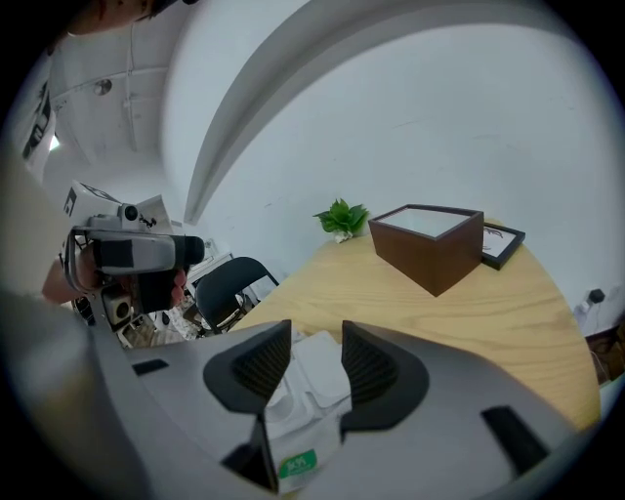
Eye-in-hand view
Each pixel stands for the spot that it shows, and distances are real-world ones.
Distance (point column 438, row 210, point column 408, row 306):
210 millimetres
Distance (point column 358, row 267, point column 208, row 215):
1829 millimetres
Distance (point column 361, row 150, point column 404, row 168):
146 millimetres
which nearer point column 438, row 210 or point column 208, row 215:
point column 438, row 210
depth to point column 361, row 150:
412 millimetres
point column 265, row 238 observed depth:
984 millimetres
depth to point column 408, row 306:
201 millimetres
